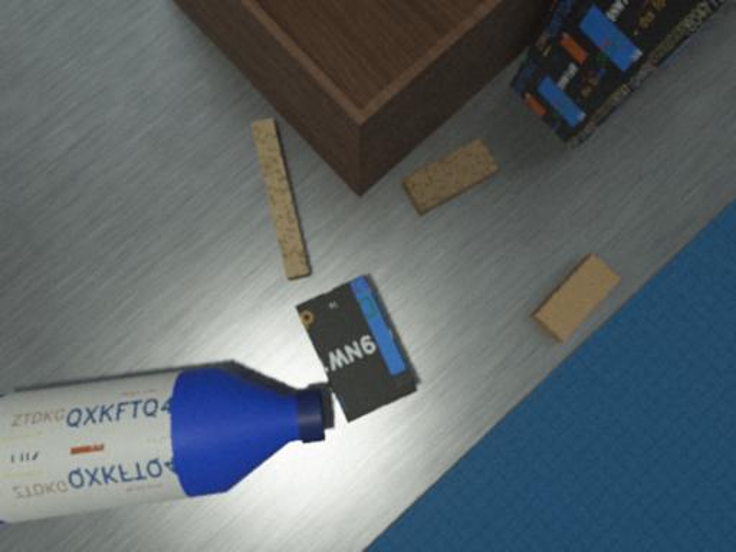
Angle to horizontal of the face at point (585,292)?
0 degrees
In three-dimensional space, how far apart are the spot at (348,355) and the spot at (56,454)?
16 cm
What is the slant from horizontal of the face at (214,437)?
29 degrees
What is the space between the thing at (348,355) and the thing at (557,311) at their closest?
9 cm
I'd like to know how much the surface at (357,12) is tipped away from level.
0 degrees
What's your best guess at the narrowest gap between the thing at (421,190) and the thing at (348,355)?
6 cm
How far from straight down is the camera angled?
8 degrees
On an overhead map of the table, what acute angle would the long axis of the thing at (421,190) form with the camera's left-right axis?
30 degrees
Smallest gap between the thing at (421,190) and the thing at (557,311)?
8 cm
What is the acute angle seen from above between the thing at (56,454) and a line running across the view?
7 degrees
